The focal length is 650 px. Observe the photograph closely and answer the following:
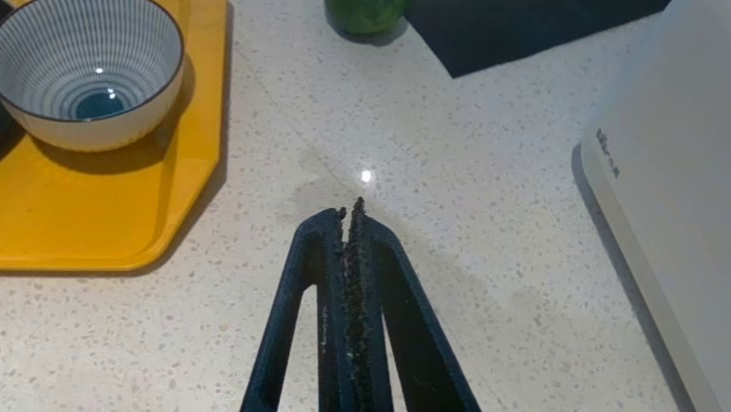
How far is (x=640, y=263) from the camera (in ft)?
1.251

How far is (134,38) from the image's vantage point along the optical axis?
0.411 metres

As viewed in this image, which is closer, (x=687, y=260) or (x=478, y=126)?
(x=687, y=260)

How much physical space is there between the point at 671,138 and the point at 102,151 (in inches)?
12.22

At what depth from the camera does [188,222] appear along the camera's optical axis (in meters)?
0.384

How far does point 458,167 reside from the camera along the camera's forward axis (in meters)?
0.441

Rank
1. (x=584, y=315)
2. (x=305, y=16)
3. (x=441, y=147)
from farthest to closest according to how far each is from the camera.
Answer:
(x=305, y=16)
(x=441, y=147)
(x=584, y=315)

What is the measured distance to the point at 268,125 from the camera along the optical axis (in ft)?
1.436

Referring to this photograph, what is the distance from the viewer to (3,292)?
1.110ft

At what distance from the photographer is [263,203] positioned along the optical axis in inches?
15.75

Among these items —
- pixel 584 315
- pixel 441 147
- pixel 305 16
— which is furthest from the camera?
pixel 305 16

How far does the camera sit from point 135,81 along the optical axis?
42.0 cm

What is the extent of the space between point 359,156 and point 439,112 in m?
0.073

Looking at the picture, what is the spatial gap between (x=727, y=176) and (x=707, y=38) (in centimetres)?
6.5

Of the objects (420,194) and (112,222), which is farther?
(420,194)

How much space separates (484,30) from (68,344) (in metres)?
0.380

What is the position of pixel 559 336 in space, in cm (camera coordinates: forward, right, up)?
(38.0, 11.0, -7.6)

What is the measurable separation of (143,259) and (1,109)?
14.7 cm

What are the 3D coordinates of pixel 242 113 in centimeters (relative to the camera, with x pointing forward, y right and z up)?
(44.1, -8.5, 6.3)

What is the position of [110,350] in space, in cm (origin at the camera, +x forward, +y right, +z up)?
(33.0, -13.9, -7.8)

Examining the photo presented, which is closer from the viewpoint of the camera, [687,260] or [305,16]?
[687,260]

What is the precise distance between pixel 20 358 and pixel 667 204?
1.156 ft

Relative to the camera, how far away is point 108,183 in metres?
0.389
